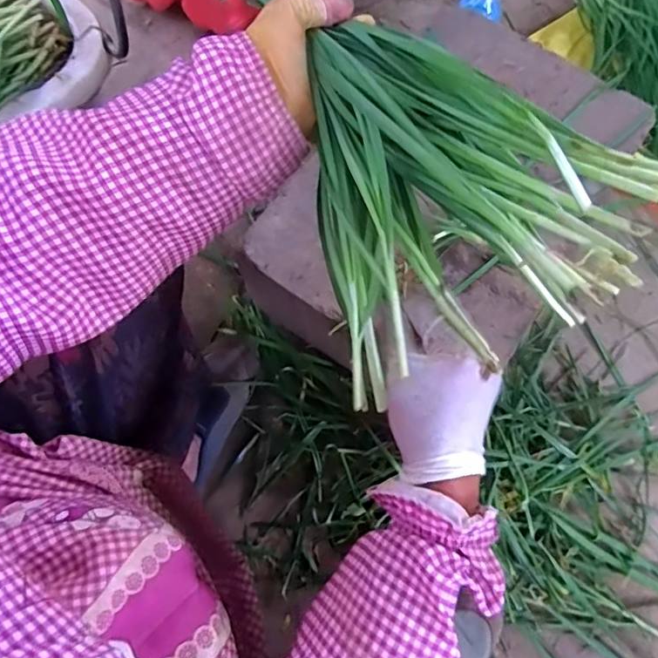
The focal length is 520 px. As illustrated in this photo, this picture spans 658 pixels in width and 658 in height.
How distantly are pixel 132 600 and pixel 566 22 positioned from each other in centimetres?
103.7

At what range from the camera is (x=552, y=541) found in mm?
651

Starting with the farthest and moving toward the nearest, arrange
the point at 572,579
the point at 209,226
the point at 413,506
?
the point at 572,579 → the point at 209,226 → the point at 413,506

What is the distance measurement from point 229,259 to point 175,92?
470 millimetres

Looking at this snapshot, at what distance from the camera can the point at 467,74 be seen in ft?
0.89

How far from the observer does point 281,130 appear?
0.30 metres

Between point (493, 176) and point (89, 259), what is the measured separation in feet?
0.77

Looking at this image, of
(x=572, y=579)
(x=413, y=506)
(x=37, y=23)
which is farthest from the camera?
(x=572, y=579)

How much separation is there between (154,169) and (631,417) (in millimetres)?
672

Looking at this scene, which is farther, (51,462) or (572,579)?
(572,579)

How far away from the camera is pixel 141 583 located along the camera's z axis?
1.010 ft

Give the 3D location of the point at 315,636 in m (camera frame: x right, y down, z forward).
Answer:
(-0.007, 0.175, 0.318)

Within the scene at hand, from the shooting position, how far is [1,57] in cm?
39.9

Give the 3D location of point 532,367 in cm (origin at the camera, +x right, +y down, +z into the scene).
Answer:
(27.4, 4.8, 70.5)

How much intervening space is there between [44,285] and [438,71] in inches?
10.10

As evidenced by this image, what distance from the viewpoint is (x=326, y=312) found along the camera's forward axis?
0.52 metres

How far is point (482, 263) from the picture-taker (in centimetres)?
53.5

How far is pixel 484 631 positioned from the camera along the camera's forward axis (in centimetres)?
60.1

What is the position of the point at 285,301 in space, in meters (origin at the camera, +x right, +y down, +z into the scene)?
(-0.059, -0.042, 0.730)

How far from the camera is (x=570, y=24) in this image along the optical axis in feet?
2.85

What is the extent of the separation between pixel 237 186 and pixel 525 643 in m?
0.62

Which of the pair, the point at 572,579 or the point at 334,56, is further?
the point at 572,579

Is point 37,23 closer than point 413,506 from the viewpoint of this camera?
No
